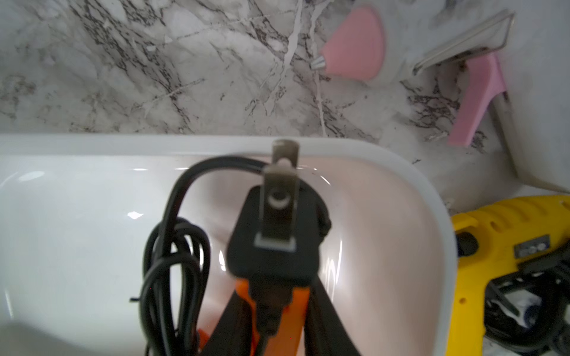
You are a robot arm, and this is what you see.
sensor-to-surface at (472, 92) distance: 0.117m
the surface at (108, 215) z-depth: 0.113m
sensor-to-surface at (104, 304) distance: 0.121m
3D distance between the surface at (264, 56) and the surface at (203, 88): 0.039m
